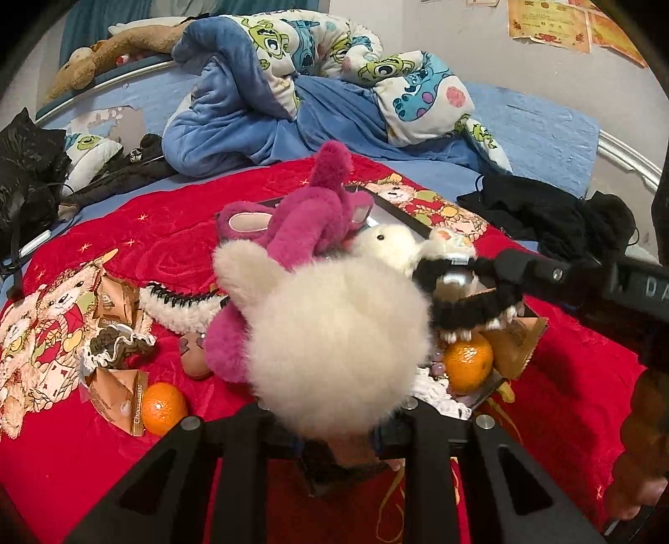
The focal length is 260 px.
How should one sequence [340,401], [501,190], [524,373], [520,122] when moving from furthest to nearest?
[520,122], [501,190], [524,373], [340,401]

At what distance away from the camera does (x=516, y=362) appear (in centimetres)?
12.9

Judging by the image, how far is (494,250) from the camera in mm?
309

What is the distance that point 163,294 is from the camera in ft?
0.641

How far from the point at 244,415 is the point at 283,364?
24mm

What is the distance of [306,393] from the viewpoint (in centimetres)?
6.7

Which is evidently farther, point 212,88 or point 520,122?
point 520,122

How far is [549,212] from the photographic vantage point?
347mm

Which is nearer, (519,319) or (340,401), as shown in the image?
(340,401)

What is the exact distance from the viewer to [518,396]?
14.8cm

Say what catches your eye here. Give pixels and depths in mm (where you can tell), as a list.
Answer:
- black scrunchie [474, 300]
- white plush [338, 339]: 69 mm

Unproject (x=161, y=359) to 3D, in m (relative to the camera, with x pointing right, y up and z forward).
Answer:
(-0.147, -0.061, 0.174)

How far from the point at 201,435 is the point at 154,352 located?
16.5 centimetres

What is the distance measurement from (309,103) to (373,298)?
32.52 inches

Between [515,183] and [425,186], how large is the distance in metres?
0.220

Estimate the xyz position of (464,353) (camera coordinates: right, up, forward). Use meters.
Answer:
(0.076, -0.039, 0.133)

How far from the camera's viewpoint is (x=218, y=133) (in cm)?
55.0

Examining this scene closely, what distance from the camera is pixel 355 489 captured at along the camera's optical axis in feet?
0.373
